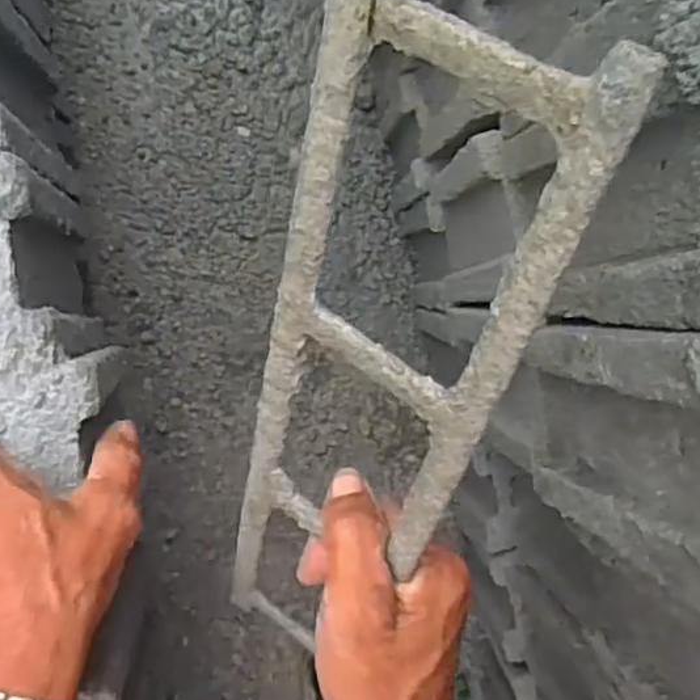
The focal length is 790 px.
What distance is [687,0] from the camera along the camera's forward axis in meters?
0.235

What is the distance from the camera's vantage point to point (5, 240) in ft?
1.193

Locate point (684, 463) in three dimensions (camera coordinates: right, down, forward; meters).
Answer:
(0.120, 0.041, 0.279)

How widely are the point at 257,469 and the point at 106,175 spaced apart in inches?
20.55

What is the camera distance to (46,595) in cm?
31.4

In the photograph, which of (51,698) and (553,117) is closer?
(553,117)

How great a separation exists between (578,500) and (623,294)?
11.2cm

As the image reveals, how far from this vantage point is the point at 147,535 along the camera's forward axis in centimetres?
81.2

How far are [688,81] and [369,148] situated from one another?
59.8 centimetres

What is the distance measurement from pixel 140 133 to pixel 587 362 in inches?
23.69

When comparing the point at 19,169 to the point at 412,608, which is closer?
the point at 412,608

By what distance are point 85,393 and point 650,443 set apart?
0.251 m

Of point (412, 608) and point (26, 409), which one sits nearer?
point (412, 608)

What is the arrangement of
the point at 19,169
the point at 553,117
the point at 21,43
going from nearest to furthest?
the point at 553,117
the point at 19,169
the point at 21,43

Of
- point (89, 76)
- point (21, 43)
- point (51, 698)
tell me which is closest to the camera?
point (51, 698)

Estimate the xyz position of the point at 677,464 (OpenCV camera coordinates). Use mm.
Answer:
(120, 42, 286)

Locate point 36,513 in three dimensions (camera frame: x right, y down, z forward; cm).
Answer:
(-12.8, 6.7, 33.4)

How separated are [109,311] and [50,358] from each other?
0.440 metres

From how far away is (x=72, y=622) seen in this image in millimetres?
314

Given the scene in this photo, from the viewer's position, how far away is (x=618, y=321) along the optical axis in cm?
31.5

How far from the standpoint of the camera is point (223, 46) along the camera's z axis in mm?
796

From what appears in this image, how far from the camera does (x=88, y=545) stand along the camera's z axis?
33.5cm

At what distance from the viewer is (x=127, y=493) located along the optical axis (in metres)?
0.364
